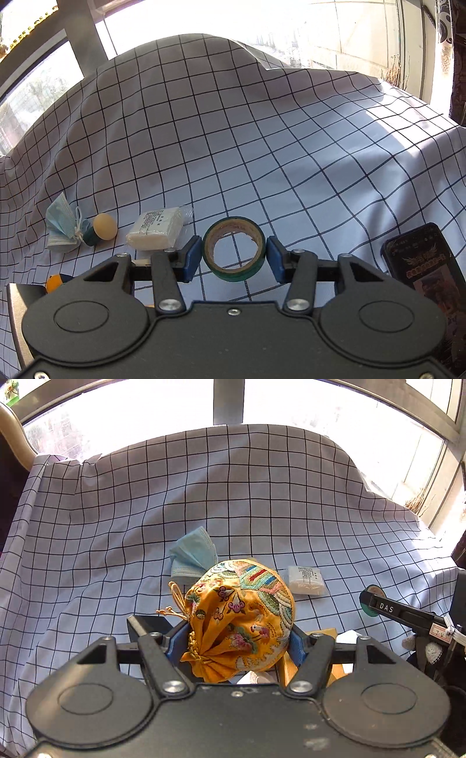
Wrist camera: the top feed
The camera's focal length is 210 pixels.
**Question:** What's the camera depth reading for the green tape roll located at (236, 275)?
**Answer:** Looks like 118 mm.

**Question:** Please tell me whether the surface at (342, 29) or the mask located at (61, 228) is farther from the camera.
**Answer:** Looks like the surface at (342, 29).

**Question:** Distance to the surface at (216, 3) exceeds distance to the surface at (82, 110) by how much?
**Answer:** It's 136 mm farther away.

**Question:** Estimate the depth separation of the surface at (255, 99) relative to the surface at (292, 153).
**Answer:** That's about 59 mm.

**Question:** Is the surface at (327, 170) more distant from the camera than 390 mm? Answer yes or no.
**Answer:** No.

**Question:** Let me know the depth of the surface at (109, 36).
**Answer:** Estimated at 373 mm.

